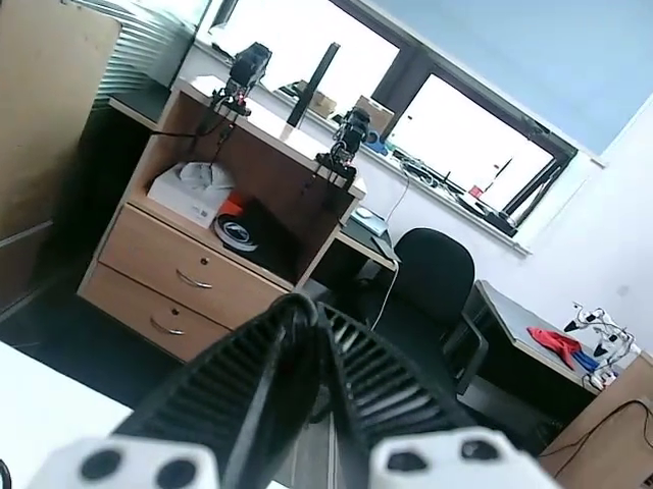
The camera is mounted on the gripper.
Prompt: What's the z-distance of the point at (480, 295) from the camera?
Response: I'd say 87.7 inches.

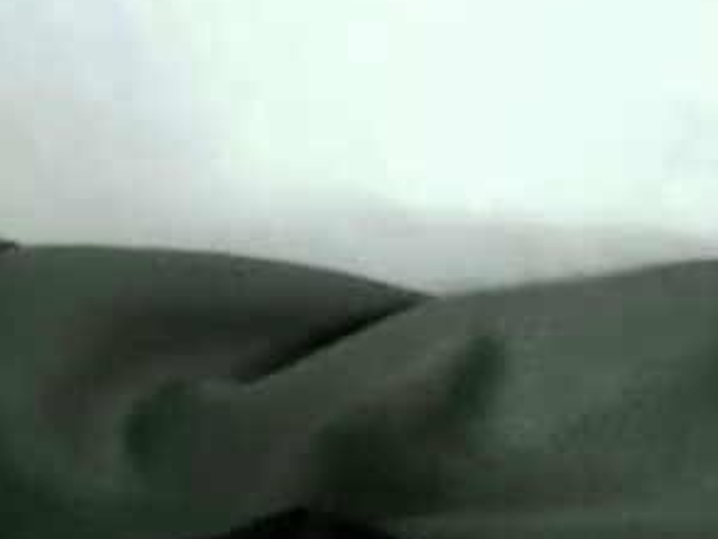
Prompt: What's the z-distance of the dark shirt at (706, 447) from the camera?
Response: I'd say 4.9 inches.

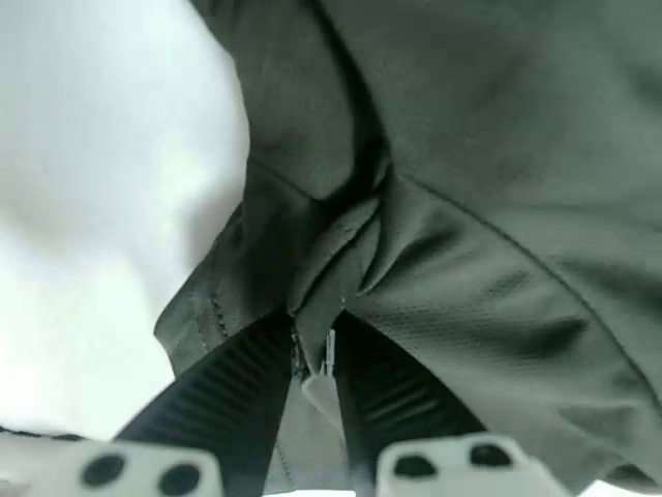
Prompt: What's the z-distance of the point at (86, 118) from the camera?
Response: I'd say 4.5 inches.

